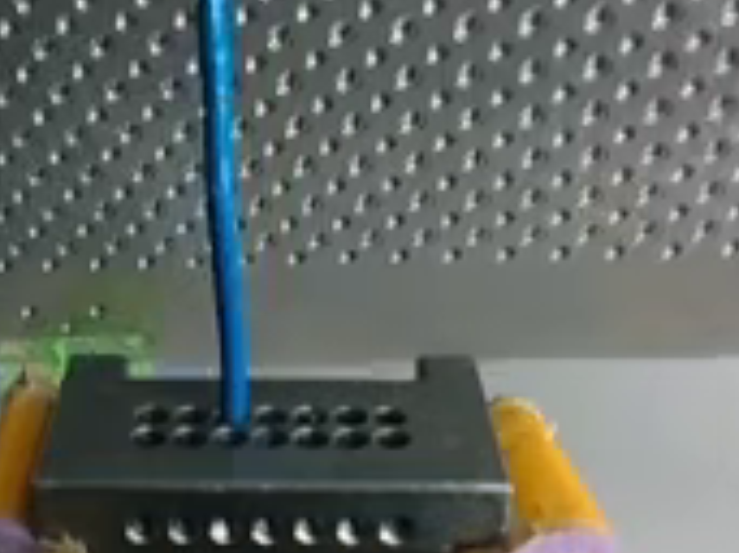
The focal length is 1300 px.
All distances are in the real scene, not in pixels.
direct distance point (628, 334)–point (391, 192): 12 cm
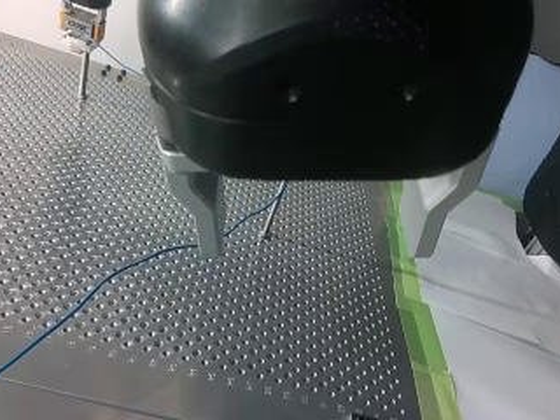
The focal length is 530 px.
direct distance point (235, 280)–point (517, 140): 93 cm
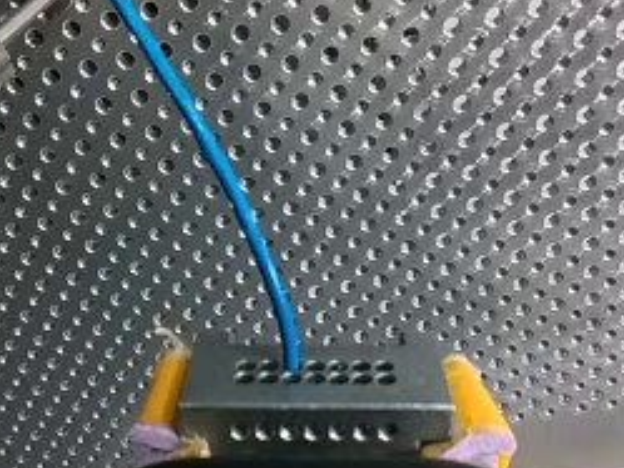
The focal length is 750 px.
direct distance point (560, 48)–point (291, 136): 14 cm
